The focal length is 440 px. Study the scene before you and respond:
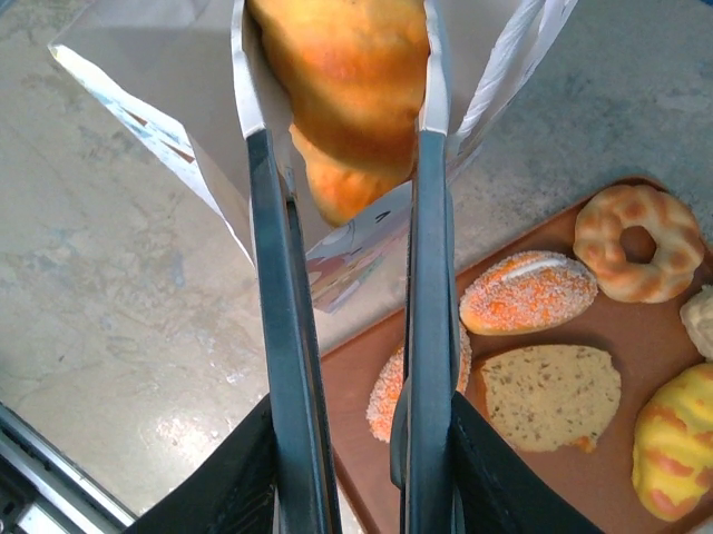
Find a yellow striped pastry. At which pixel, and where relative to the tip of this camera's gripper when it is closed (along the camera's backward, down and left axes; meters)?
(673, 445), offset (-0.233, 0.105, -0.239)

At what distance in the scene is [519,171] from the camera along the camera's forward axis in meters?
0.408

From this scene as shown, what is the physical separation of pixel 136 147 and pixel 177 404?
246 mm

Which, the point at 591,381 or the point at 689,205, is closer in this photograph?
the point at 591,381

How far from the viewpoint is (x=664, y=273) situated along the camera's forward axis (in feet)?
1.187

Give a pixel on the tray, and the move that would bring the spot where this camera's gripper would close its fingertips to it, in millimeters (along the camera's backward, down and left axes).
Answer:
(591,482), offset (-262, 148, -192)

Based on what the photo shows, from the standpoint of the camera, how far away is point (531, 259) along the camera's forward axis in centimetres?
34.8

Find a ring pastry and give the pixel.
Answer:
(637,243)

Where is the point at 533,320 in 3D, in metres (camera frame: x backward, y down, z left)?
(-0.337, 0.044, -0.137)

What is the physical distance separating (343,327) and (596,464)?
9.44 inches

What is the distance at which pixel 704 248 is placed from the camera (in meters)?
0.386

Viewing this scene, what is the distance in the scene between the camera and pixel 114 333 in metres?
0.391

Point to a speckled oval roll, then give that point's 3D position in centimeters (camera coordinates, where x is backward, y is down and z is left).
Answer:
(530, 293), at (-33.5, 2.2, -13.4)

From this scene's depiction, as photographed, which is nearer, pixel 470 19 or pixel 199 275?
pixel 470 19

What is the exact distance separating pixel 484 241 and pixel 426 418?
0.339 metres

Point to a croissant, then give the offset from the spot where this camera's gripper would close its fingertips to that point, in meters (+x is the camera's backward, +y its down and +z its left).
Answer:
(341, 79), offset (-0.041, -0.091, 0.006)

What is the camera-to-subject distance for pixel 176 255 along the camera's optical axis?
40.2 cm

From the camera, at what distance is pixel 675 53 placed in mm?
424

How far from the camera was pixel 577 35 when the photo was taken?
1.410 feet

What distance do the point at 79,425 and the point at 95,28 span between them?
13.99 inches

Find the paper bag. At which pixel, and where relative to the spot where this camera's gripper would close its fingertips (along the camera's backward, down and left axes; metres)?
(178, 111), offset (-0.050, -0.084, 0.061)

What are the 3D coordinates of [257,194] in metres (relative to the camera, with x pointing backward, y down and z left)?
(-0.100, -0.016, 0.023)

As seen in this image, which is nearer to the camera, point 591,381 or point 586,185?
point 591,381
